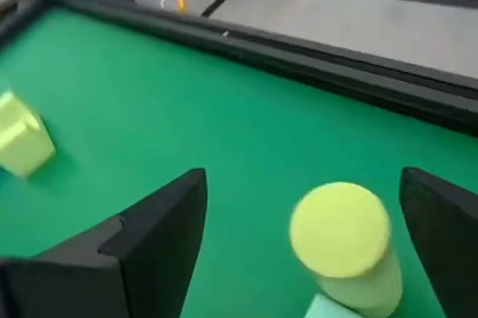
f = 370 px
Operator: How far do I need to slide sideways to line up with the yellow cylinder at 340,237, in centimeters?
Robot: right 1.1 cm
